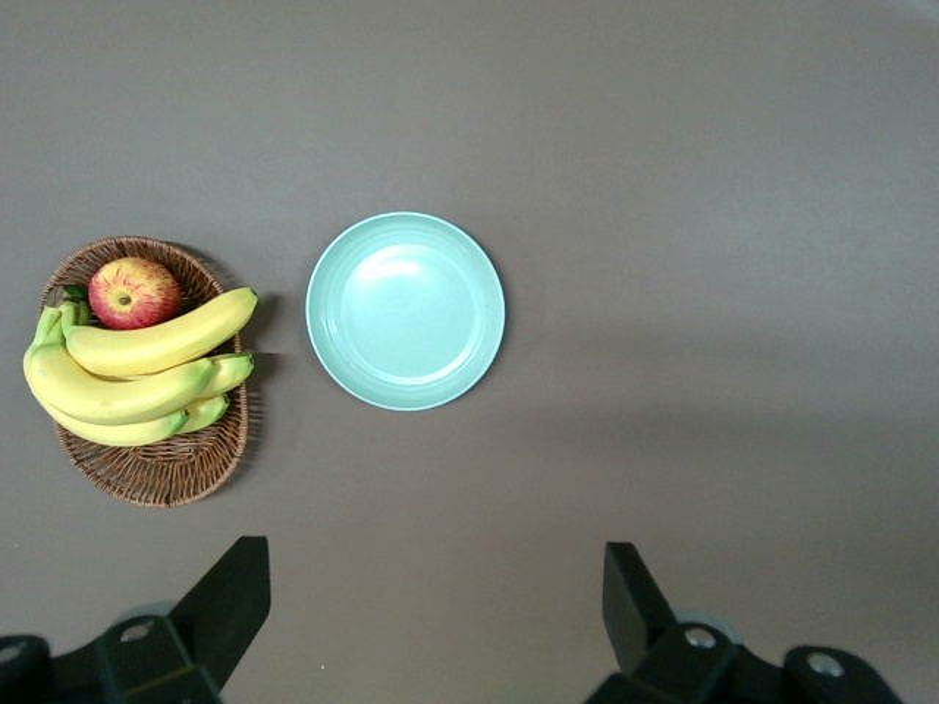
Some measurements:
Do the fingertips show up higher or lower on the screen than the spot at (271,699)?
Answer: Higher
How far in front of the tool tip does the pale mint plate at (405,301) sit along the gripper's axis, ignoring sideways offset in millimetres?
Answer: 428 mm
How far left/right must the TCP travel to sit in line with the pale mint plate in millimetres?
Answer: Left by 61 mm
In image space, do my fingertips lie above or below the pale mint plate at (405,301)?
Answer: Below
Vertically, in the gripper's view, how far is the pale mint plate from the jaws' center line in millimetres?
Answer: Up by 83 mm
